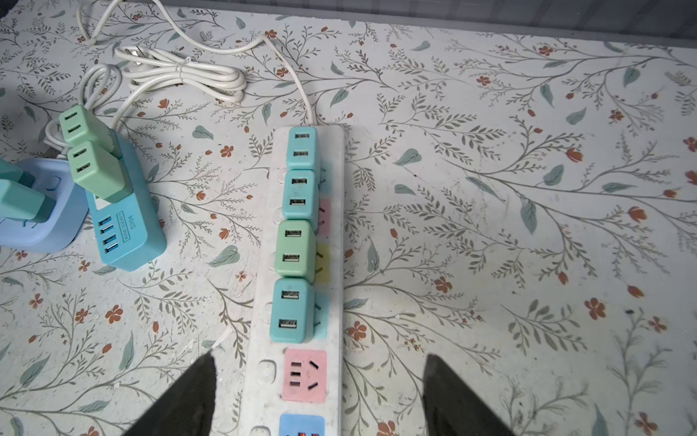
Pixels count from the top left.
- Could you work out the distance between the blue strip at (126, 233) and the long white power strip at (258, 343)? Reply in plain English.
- The Euclidean distance from the blue strip at (126, 233) to the long white power strip at (258, 343) measures 6.7 inches.
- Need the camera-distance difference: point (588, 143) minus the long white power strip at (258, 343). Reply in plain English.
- Subtracting the depth of the long white power strip at (258, 343) from that of point (588, 143) gives 4.1 inches.
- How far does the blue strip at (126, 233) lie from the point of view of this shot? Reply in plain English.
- From where the picture was taken, the blue strip at (126, 233) is about 9.8 inches away.
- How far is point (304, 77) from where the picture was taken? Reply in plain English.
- The z-distance from the camera to point (304, 77) is 14.3 inches.
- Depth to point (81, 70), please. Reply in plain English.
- Point (81, 70) appears at a camera distance of 14.5 inches.
